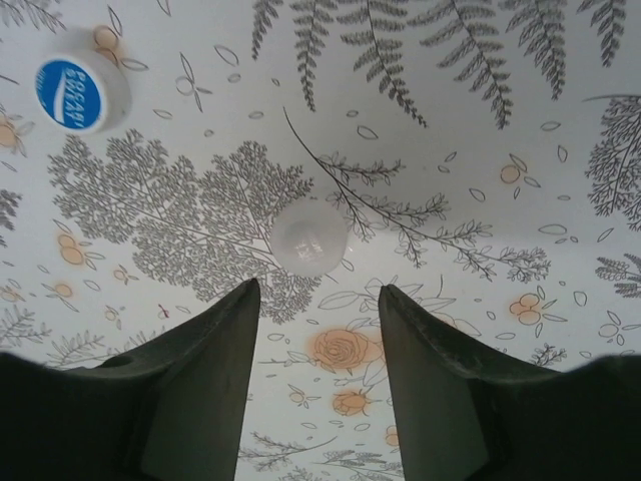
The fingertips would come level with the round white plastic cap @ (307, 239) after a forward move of 3.1cm.
